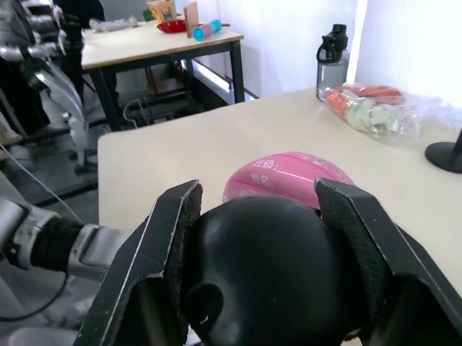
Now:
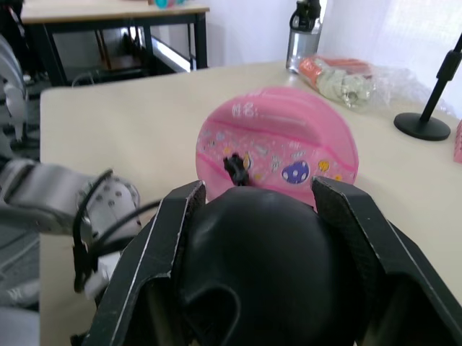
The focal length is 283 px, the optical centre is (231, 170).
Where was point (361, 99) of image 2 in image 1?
[389, 130]
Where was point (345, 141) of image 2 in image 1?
hidden
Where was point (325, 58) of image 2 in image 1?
[354, 87]
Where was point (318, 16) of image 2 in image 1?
[345, 48]
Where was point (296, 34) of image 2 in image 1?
[323, 66]
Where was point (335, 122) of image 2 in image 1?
hidden
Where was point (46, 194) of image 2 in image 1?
[107, 253]
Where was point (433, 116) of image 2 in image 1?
out of view
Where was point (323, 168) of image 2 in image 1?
hidden
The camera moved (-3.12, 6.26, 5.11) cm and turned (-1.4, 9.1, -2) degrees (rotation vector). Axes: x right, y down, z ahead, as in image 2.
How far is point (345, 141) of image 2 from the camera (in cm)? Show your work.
Same point in image 1: hidden, so can't triangulate
Depth by eye ≈ 26.4 cm
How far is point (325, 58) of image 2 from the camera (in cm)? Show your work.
Same point in image 1: (354, 87)
Lens distortion: small
With the camera's turn undone = (354, 87) rotated by (1.4, -9.1, 2) degrees = (307, 88)
Shift in y = 88 - 58 = 30 px
Pixels from centre = 88 - 170 = -82 px
Depth = (focal length * move down - pixels from centre * move ahead) / shift = (283 * 6.26 - (-82) * 5.11) / 30 = (1771.58 - (-419.02)) / 30 = 2190.6 / 30 = 73.0 cm
